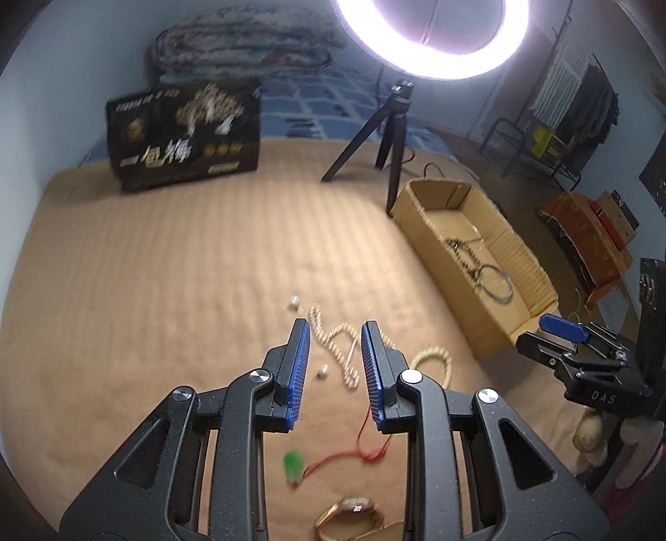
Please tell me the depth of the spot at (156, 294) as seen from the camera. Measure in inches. Approximately 9.0 in
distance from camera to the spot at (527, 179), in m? Approximately 1.658 m
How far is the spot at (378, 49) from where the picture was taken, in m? Approximately 0.224 m
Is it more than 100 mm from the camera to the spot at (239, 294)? Yes
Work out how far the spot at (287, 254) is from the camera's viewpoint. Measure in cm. Approximately 29.8 cm
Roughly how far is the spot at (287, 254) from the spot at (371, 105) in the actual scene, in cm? Approximately 73.1 cm
